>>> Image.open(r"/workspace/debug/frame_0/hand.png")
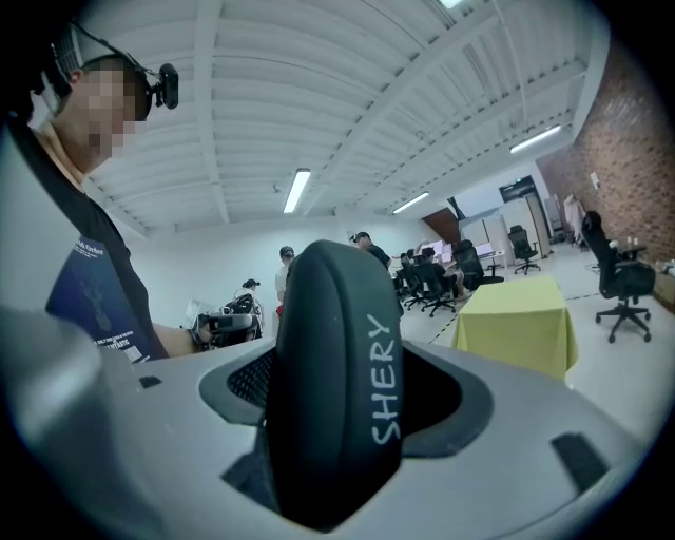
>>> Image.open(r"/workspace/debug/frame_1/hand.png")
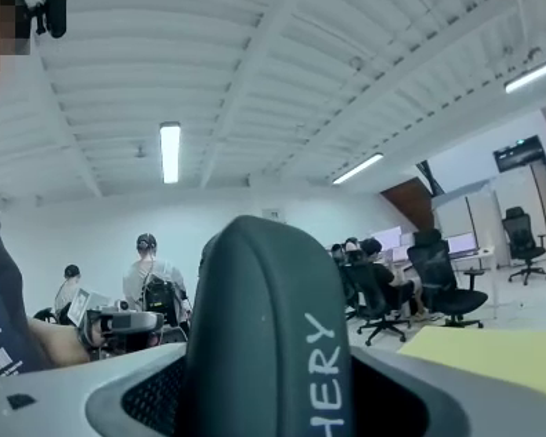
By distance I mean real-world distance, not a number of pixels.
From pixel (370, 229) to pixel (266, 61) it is 4.68 m.
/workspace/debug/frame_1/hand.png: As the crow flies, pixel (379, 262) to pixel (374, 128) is 2.35 m.
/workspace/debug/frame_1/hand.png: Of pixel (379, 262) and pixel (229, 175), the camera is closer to pixel (379, 262).
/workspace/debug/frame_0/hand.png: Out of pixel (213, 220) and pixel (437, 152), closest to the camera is pixel (437, 152).
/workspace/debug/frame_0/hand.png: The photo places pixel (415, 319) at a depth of 2.65 m.
